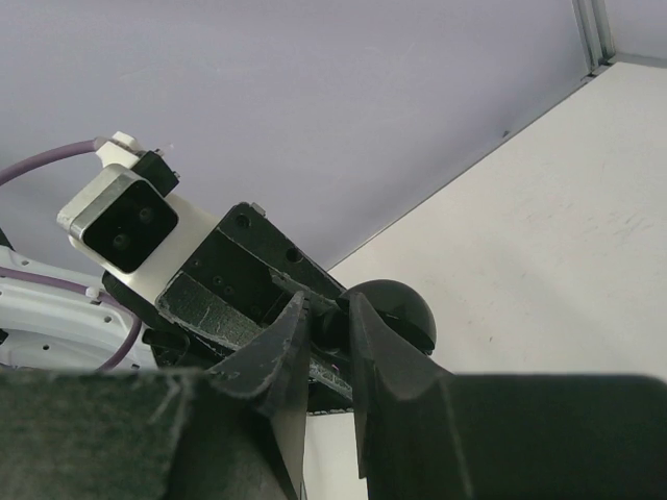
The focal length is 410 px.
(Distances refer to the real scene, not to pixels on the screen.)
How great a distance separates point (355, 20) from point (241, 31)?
168 millimetres

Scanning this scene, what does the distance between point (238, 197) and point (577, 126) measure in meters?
0.54

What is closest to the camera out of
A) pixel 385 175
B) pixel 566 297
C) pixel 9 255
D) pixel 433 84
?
pixel 9 255

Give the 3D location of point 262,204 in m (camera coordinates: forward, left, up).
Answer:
(0.719, 0.129, 0.085)

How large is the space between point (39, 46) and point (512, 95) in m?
0.72

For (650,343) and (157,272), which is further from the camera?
(650,343)

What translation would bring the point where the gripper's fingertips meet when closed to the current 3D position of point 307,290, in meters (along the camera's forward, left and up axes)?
(0.045, 0.012, 0.000)

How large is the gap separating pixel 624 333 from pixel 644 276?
68 millimetres

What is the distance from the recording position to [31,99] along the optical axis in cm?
54.1

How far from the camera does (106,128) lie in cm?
58.6

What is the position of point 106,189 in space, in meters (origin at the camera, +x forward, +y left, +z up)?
(0.190, 0.108, 0.030)

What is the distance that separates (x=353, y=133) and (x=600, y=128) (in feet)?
1.20

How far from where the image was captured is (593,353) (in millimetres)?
382

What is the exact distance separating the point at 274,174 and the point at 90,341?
16.36 inches

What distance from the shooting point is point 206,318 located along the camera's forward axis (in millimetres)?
193

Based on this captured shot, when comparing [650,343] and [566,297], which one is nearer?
[650,343]

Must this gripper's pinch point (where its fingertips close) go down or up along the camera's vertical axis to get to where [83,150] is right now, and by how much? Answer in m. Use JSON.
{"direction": "up", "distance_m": 0.079}

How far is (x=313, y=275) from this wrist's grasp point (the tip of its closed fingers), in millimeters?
50

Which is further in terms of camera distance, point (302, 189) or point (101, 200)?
point (302, 189)

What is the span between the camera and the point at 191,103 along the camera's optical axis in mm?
597

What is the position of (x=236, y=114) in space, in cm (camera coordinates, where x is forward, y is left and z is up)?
(62.2, 15.2, 21.4)

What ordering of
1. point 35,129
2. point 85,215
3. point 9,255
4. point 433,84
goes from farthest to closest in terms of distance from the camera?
point 433,84, point 35,129, point 9,255, point 85,215

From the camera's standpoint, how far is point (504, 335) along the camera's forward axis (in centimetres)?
44.6

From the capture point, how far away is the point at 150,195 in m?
0.20

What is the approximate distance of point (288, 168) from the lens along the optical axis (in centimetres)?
69.1

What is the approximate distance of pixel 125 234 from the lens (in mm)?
198

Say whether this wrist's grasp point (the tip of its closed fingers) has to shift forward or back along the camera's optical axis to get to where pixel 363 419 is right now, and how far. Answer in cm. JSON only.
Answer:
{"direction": "back", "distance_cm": 6.5}
